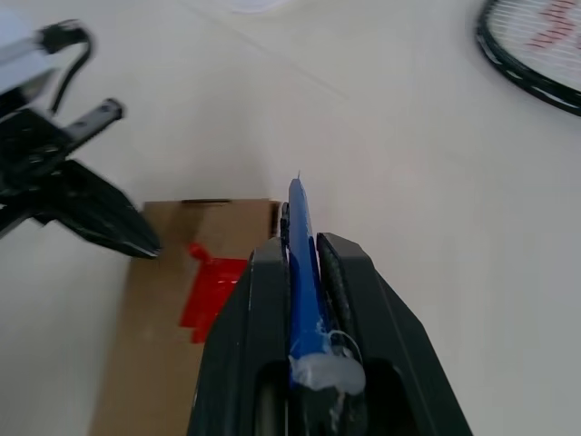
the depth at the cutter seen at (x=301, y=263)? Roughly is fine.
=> Looks like 8 cm.
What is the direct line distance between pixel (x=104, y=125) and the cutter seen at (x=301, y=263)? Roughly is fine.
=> The distance is about 20 cm.
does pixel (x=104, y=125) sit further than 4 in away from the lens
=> Yes.
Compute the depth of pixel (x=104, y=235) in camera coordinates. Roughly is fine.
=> The depth is 19 cm.
